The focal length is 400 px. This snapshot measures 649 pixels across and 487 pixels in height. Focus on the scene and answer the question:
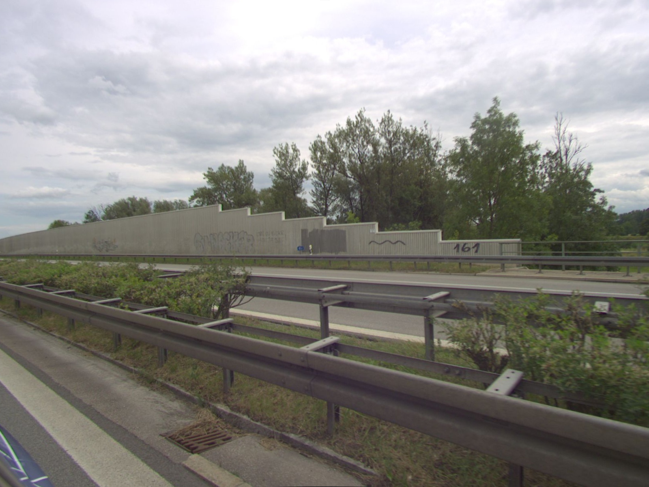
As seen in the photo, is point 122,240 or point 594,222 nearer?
point 594,222

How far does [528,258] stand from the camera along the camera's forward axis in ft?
49.5

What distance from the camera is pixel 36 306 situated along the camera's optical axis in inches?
381

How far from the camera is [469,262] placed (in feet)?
54.6

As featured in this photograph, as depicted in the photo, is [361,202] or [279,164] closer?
[361,202]

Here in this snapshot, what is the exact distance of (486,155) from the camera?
24.0 metres

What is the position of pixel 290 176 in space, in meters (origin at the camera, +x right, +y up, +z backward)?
(-5.49, 10.47, -65.03)

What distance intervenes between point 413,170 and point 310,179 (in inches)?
661

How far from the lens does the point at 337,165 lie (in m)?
50.5

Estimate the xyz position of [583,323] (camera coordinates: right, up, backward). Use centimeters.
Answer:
(170, -51, -264)

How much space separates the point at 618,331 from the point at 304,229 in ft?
76.6

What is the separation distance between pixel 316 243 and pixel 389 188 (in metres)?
27.4

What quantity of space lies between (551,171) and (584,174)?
2.61 m

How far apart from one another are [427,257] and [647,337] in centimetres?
1592

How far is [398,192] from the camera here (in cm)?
4986

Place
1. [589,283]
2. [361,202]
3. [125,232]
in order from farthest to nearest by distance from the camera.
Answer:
[361,202]
[125,232]
[589,283]

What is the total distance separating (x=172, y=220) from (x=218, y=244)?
766cm

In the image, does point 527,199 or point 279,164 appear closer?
point 527,199

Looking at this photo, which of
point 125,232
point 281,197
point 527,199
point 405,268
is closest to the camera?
point 405,268

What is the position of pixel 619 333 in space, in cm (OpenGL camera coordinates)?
(178, -53, -243)

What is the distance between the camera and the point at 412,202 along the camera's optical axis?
5146cm

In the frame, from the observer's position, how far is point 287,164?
66103 millimetres

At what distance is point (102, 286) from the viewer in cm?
733
